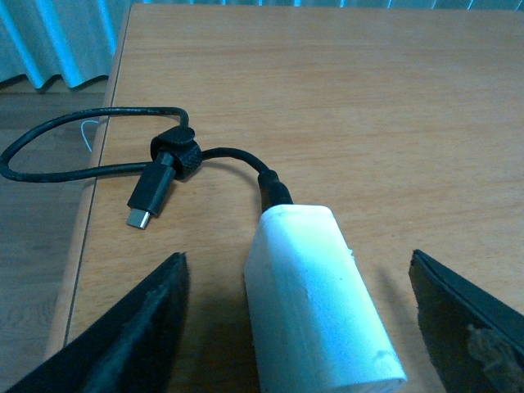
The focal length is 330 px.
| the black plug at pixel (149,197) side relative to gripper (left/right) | Left. |
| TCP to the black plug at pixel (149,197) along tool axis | 0.033 meters. |
